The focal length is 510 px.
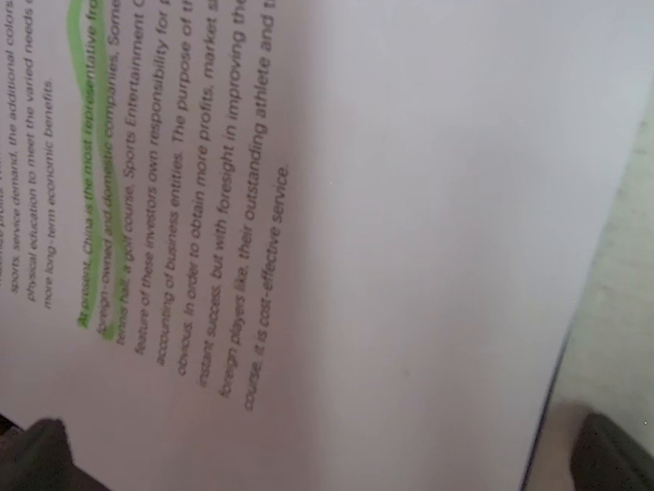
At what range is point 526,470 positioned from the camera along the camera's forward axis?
0.11 metres

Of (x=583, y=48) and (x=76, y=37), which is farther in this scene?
(x=76, y=37)

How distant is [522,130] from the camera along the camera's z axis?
3.47 inches

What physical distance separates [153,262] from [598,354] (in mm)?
99

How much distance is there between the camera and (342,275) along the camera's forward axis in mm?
110

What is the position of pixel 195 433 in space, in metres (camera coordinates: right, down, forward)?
(-0.035, 0.045, 0.143)

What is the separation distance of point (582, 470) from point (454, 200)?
5.1 centimetres

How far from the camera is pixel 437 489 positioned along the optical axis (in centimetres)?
12.0

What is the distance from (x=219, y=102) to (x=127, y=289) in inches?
2.20

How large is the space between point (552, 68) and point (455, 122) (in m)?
0.02

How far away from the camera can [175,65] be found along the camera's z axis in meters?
0.11

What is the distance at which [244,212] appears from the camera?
4.49 inches

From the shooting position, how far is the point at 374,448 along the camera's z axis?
123 millimetres

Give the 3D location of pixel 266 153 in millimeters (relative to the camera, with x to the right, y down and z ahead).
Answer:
(-13, -19, 107)

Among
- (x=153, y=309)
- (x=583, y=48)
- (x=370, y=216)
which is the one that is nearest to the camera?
(x=583, y=48)

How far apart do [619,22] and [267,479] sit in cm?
12.3

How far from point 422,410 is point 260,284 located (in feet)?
0.14

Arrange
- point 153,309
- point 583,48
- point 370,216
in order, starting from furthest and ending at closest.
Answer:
point 153,309 > point 370,216 > point 583,48

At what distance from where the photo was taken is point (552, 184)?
0.295 ft

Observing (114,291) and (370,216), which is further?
(114,291)

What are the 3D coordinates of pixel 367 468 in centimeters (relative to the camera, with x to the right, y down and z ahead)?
(0.9, 4.6, 12.5)

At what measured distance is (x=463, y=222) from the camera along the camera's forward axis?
97mm
